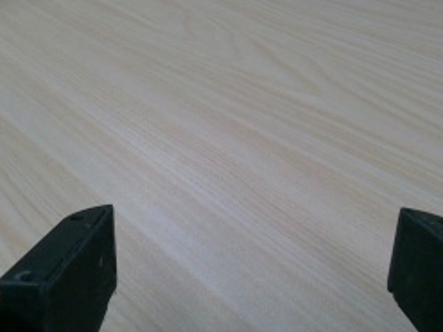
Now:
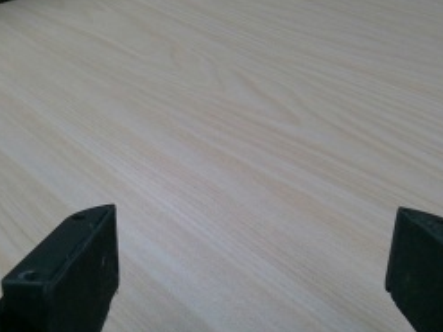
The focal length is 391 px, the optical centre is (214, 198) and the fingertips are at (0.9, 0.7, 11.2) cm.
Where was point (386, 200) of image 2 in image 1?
[413, 173]
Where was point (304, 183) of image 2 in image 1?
[326, 156]
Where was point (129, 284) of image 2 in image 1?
[142, 260]
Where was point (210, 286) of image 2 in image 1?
[228, 262]
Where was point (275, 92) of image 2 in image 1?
[295, 62]
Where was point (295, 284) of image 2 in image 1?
[317, 262]
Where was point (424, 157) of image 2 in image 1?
out of view
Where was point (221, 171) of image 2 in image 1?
[239, 143]
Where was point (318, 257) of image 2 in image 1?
[342, 234]
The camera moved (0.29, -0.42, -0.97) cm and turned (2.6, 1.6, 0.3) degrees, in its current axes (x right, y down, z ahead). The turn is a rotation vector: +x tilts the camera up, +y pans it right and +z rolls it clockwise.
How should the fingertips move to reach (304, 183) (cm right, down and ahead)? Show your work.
Same point in image 1: (326, 156)
Lens distortion: small
Without the rotation = (326, 156) rotated by (-2.6, -1.6, -0.3) degrees = (314, 174)
Parallax in x = 314 - 304 = 10 px
Pixels from centre = 314 - 214 = 100 px
Depth = (focal length * move right - pixels from centre * move ahead) / parallax = (391 * 0.29 - 100 * (-0.97)) / 10 = (113.39 - (-97)) / 10 = 210.39 / 10 = 21.0 cm
Right of the camera = (x - centre x) * depth / focal length = (304 - 214) * 21.0 / 391 = 4.8 cm
Down from the camera = (y - centre y) * depth / focal length = (183 - 198) * 21.0 / 391 = -0.8 cm
From the fingertips = (right, down, depth) - fingertips = (4.8, -0.8, 21.0) - (0.9, 0.7, 11.2) = (3.9, -1.5, 9.8) cm
If I closed now, would that point be between the fingertips? no
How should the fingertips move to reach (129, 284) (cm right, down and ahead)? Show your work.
Same point in image 1: (142, 260)
Lens distortion: small
Without the rotation = (142, 260) rotated by (-2.6, -1.6, -0.3) degrees = (130, 279)
Parallax in y = 279 - 284 = -5 px, too small to triangulate
Depth by eye ~ 16.1 cm
Right of the camera = (x - centre x) * depth / focal length = (129 - 214) * 16.1 / 391 = -3.5 cm
Down from the camera = (y - centre y) * depth / focal length = (284 - 198) * 16.1 / 391 = 3.5 cm
From the fingertips = (right, down, depth) - fingertips = (-3.5, 3.5, 16.1) - (0.9, 0.7, 11.2) = (-4.4, 2.8, 4.9) cm
If I closed now, would that point be between the fingertips? no
